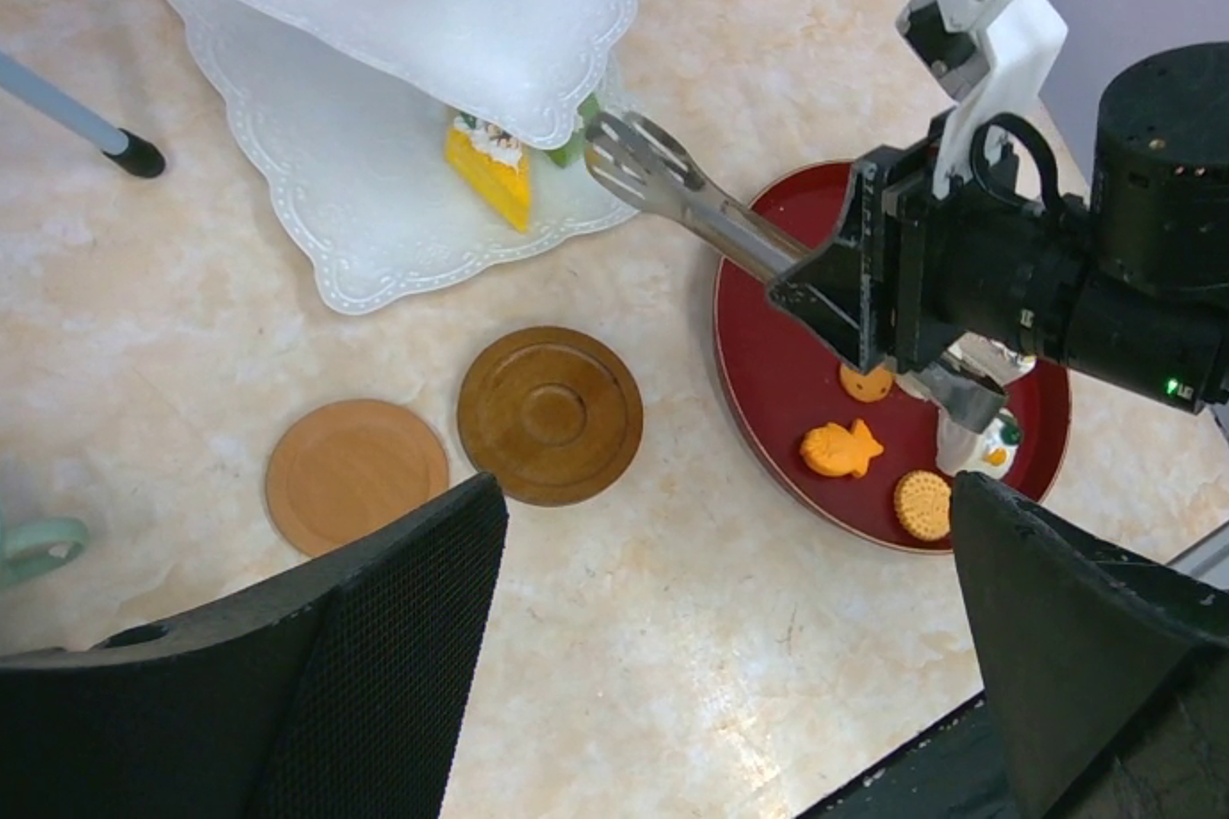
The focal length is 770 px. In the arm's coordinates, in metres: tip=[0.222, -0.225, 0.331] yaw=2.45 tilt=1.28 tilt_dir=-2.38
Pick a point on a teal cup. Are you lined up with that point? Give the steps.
Teal cup: at (8, 556)
Going straight down, the gripper lands at: (508, 631)
Gap right in the picture ≈ -0.207 m
Gap up in the picture ≈ 0.015 m
Picture right, in the arm's axes = (cos(yaw), sin(yaw)) = (cos(2.45), sin(2.45)) = (-0.770, 0.638)
Picture up, in the arm's axes = (-sin(yaw), cos(yaw)) = (-0.638, -0.770)
Move = gap right · picture right + gap up · picture up = -0.207 · (-0.770, 0.638) + 0.015 · (-0.638, -0.770) = (0.150, -0.144) m
Goal = tip + move = (0.222, -0.225) + (0.150, -0.144) = (0.372, -0.369) m
Distance to move = √(0.150² + (-0.144)²) = 0.208 m
Lined up (within 0.02 m)? 0.208 ≥ 0.02, so no
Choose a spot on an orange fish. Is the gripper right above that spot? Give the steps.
Orange fish: at (838, 449)
Going straight down, the gripper lands at: (508, 631)
Gap right in the picture ≈ 0.198 m
Gap up in the picture ≈ 0.122 m
Picture right, in the arm's axes = (cos(yaw), sin(yaw)) = (cos(2.45), sin(2.45)) = (-0.770, 0.638)
Picture up, in the arm's axes = (-sin(yaw), cos(yaw)) = (-0.638, -0.770)
Move = gap right · picture right + gap up · picture up = 0.198 · (-0.770, 0.638) + 0.122 · (-0.638, -0.770) = (-0.230, 0.032) m
Goal = tip + move = (0.222, -0.225) + (-0.230, 0.032) = (-0.008, -0.193) m
Distance to move = √((-0.230)² + 0.032²) = 0.232 m
Lined up (within 0.02 m)? 0.232 ≥ 0.02, so no
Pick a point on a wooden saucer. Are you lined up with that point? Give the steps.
Wooden saucer: at (549, 401)
Going straight down, the gripper lands at: (508, 631)
Gap right in the picture ≈ 0.008 m
Gap up in the picture ≈ 0.131 m
Picture right, in the arm's axes = (cos(yaw), sin(yaw)) = (cos(2.45), sin(2.45)) = (-0.770, 0.638)
Picture up, in the arm's axes = (-sin(yaw), cos(yaw)) = (-0.638, -0.770)
Move = gap right · picture right + gap up · picture up = 0.008 · (-0.770, 0.638) + 0.131 · (-0.638, -0.770) = (-0.090, -0.096) m
Goal = tip + move = (0.222, -0.225) + (-0.090, -0.096) = (0.132, -0.321) m
Distance to move = √((-0.090)² + (-0.096)²) = 0.132 m
Lined up (within 0.02 m)? 0.132 ≥ 0.02, so no
